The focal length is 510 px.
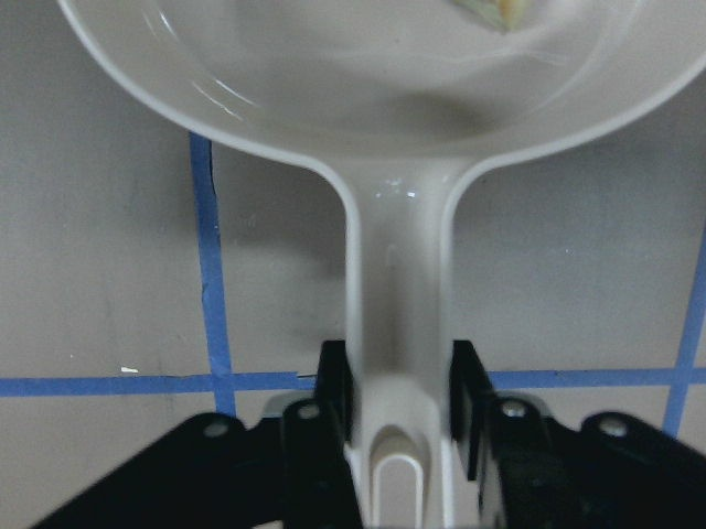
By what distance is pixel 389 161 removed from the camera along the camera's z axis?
0.485 feet

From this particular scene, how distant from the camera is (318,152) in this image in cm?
16.4

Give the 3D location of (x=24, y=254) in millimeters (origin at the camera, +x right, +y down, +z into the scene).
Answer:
(-149, -4, 228)

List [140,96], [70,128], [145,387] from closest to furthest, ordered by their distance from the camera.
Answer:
[140,96] < [70,128] < [145,387]

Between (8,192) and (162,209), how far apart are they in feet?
0.218

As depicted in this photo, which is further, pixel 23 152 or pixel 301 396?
pixel 23 152

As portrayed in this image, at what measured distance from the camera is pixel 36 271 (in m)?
0.230

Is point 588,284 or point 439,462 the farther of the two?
point 588,284

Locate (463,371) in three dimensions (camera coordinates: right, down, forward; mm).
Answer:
(28, 28, 133)

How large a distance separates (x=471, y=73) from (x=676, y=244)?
5.49 inches

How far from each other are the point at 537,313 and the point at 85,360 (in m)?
0.216

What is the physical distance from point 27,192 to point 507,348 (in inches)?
9.12

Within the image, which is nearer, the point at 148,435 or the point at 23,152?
the point at 23,152

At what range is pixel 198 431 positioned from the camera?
0.333 feet

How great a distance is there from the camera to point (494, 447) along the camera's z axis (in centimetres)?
9.5

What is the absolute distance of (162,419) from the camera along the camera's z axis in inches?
9.67

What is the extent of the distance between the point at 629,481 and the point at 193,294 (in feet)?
0.627

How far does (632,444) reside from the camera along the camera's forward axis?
9.7 centimetres

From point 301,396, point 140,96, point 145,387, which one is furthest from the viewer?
point 145,387

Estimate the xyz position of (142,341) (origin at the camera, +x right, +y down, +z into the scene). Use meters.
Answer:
(-0.100, 0.036, 0.238)

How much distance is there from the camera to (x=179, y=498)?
0.088 metres

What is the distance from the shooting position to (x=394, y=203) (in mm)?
148

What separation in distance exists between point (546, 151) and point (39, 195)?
0.685 feet
